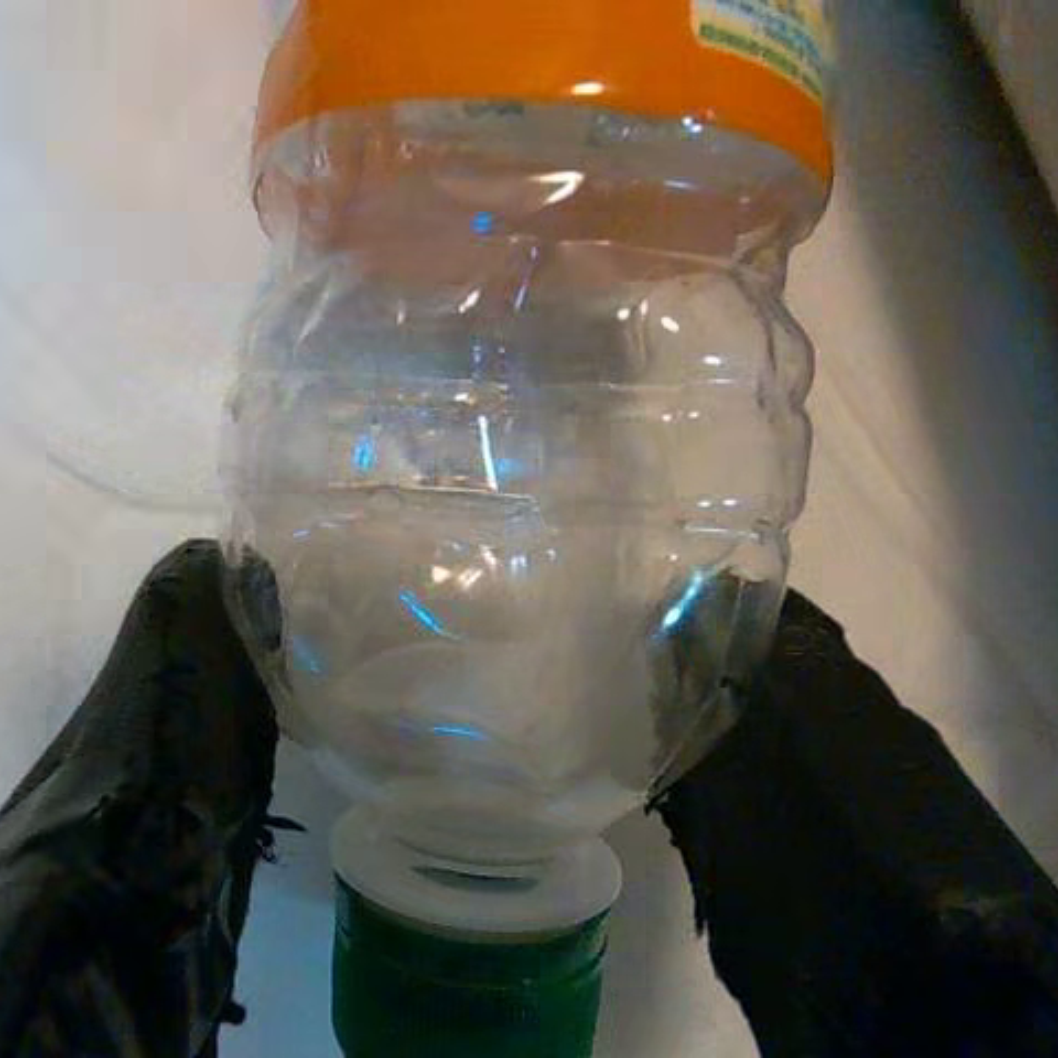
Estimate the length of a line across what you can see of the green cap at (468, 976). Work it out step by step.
True size ~ 2.5 cm
Opposite edges: (334, 967), (600, 986)
Size in pixels = sqrt((600 - 334)**2 + (986 - 967)**2) = 267 px
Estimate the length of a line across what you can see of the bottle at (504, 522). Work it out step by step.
True size ~ 4.8 cm
Opposite edges: (232, 501), (786, 544)
Size in pixels = sqrt((786 - 232)**2 + (544 - 501)**2) = 556 px
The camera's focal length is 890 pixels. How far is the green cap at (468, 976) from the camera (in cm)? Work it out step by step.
Depth = focal length * true size / size in pixels = 890 * 2.5 / 267 = 8.3 cm
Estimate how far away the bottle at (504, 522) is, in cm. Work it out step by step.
Depth = focal length * true size / size in pixels = 890 * 4.8 / 556 = 7.7 cm
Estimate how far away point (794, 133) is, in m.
0.066
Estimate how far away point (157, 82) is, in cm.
13.5
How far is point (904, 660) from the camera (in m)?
0.138
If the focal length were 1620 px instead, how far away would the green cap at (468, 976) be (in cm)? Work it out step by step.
Depth = focal length * true size / size in pixels = 1620 * 2.5 / 267 = 15.2 cm
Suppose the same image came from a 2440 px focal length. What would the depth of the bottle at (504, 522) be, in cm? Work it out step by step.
Depth = focal length * true size / size in pixels = 2440 * 4.8 / 556 = 21.1 cm
